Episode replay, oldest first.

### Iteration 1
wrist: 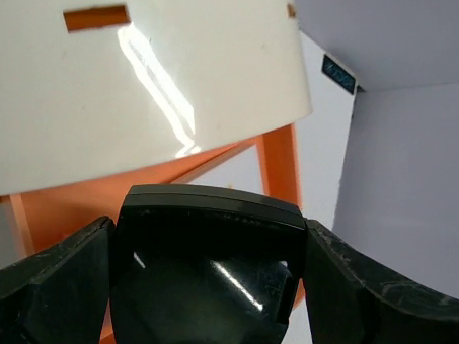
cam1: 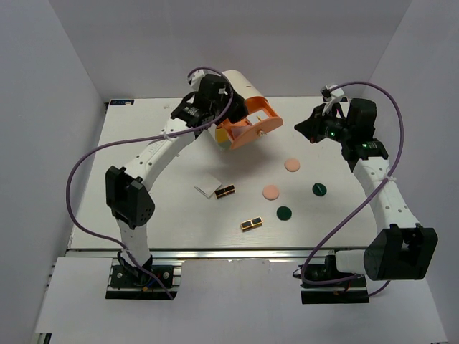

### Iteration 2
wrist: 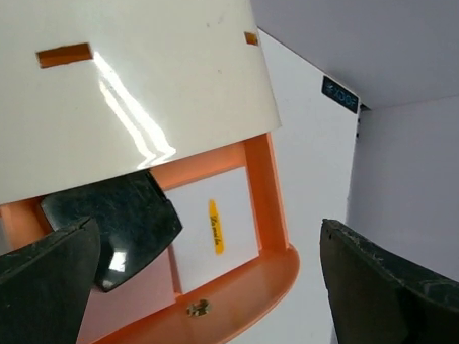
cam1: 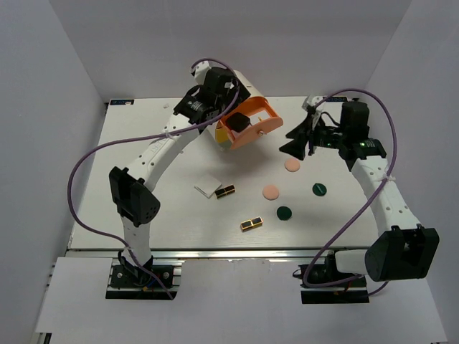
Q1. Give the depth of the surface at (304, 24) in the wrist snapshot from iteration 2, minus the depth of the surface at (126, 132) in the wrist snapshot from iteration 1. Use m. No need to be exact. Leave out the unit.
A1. 0.42

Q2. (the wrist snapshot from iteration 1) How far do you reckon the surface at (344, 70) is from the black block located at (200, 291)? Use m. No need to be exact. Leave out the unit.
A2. 0.65

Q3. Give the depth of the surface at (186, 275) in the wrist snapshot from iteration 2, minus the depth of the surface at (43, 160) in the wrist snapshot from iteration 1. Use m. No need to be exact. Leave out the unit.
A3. 0.12

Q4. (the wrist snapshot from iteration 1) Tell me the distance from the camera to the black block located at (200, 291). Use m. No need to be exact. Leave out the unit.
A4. 0.14

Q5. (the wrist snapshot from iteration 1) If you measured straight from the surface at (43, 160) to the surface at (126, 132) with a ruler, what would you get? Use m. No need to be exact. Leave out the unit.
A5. 0.03

